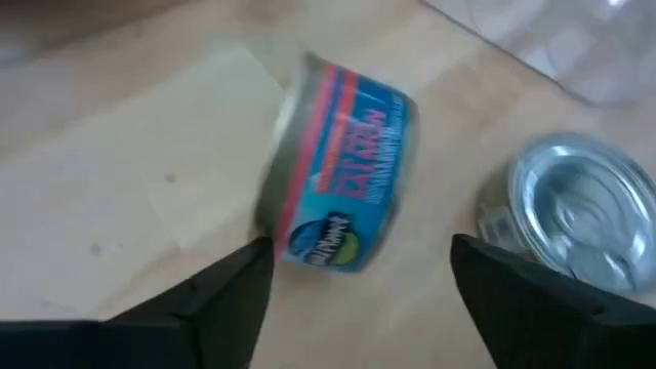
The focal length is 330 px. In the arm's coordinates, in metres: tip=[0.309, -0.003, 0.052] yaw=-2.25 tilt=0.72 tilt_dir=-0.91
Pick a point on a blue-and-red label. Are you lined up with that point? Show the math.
Blue-and-red label: at (342, 180)
Going straight down, the gripper lands at: (359, 247)
Offset right in the picture ≈ -0.007 m
Offset up in the picture ≈ 0.019 m
Picture right, in the arm's axes = (cos(yaw), sin(yaw)) = (cos(-2.25), sin(-2.25)) = (-0.628, -0.778)
Picture up, in the arm's axes = (-sin(yaw), cos(yaw)) = (0.778, -0.628)
Move = offset right × picture right + offset up × picture up = -0.007 × (-0.628, -0.778) + 0.019 × (0.778, -0.628) = (0.019, -0.006) m
New position = tip + move = (0.309, -0.003) + (0.019, -0.006) = (0.328, -0.009) m
Distance to move = √(0.019² + (-0.006)²) = 0.01992 m
Lined up (within 0.02 m)? 0.01992 < 0.02, so yes
